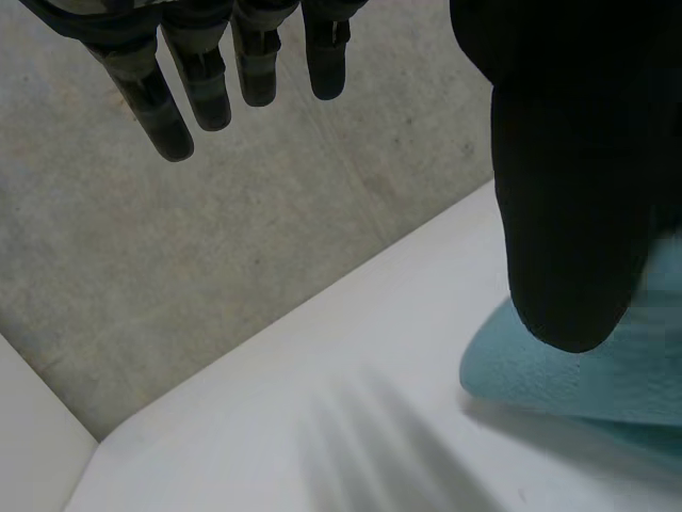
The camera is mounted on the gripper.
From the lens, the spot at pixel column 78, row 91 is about 26.6 inches away.
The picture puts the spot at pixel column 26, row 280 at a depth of 28.7 inches.
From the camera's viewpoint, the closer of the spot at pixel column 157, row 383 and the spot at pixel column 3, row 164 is the spot at pixel column 3, row 164.
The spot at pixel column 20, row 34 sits 25.2 inches from the camera.
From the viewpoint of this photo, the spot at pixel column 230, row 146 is 29.3 inches away.
